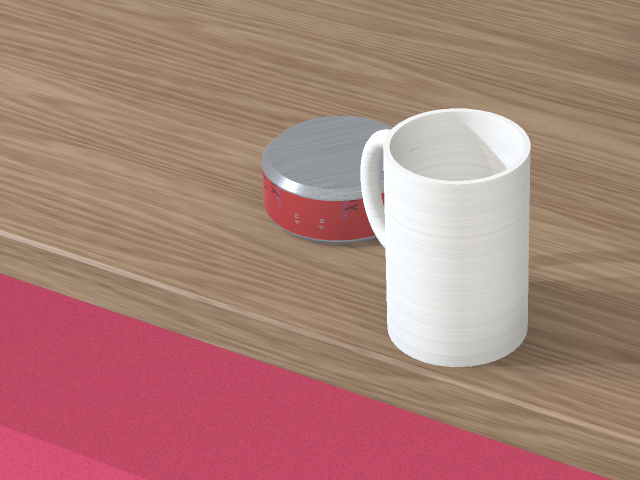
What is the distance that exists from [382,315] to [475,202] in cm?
11.6

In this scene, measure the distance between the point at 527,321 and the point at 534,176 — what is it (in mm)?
150

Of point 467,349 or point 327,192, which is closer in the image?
point 467,349

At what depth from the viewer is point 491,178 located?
45.76 inches

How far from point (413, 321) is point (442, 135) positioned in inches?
3.73

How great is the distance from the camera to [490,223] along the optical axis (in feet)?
3.85

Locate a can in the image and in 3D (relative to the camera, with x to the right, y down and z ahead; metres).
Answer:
[320, 179], at (0.000, -0.032, 1.304)

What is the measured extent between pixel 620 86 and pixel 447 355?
299mm

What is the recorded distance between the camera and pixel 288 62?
1485mm

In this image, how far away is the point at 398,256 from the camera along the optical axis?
3.940 ft

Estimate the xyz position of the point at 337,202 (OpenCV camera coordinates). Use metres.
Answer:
(0.009, -0.020, 1.296)

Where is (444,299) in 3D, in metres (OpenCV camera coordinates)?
(0.061, 0.029, 1.197)

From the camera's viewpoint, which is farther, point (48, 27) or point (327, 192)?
point (48, 27)

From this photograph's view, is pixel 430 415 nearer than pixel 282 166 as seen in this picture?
Yes

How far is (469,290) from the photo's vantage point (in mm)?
1193

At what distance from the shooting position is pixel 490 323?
1207 mm

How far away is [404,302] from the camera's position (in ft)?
3.98

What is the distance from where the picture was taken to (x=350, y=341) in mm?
1239
